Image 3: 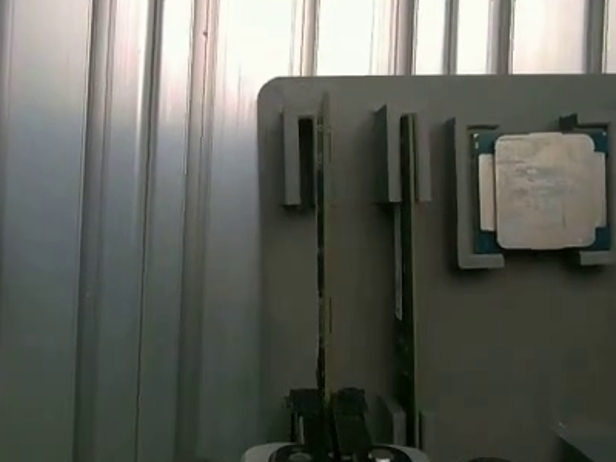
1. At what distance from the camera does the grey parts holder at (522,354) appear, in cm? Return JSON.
{"result_cm": 24.1}
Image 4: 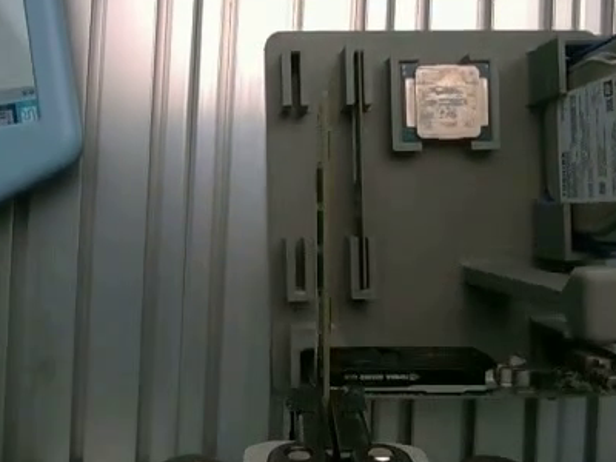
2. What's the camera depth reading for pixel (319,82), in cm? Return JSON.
{"result_cm": 35.9}
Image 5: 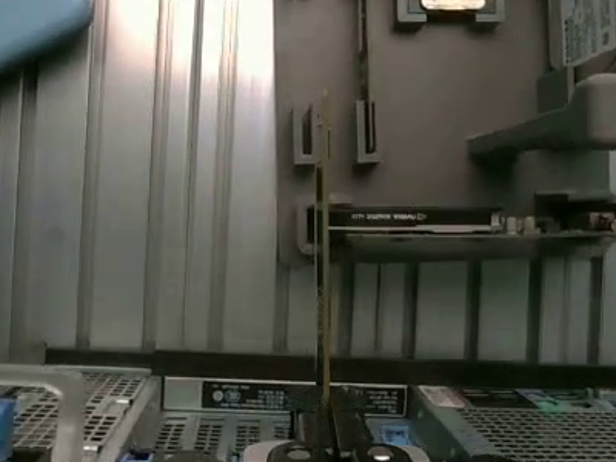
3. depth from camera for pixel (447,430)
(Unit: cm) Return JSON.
{"result_cm": 29.4}
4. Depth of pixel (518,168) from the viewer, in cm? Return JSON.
{"result_cm": 37.3}
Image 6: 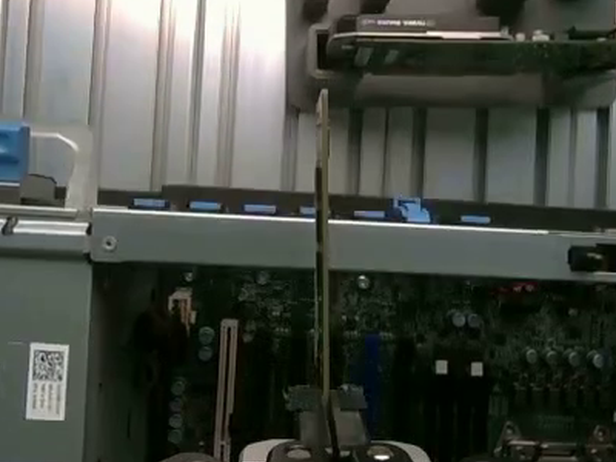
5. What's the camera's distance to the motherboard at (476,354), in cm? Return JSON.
{"result_cm": 36.4}
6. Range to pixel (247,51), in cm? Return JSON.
{"result_cm": 36.4}
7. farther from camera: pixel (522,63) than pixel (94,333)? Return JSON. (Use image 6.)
{"result": true}
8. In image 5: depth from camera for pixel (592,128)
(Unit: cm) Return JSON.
{"result_cm": 23.8}
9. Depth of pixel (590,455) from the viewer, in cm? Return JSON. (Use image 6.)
{"result_cm": 36.8}
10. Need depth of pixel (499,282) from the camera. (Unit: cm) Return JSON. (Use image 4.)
{"result_cm": 31.7}
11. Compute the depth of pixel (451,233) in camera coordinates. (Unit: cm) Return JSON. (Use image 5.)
{"result_cm": 29.7}
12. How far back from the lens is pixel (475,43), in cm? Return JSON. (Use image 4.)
{"result_cm": 36.9}
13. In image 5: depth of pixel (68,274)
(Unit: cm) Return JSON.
{"result_cm": 35.9}
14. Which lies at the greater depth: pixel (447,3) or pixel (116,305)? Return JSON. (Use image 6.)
{"result": "pixel (447,3)"}
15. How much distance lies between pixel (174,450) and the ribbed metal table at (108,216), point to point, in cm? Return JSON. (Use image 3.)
{"result_cm": 9.5}
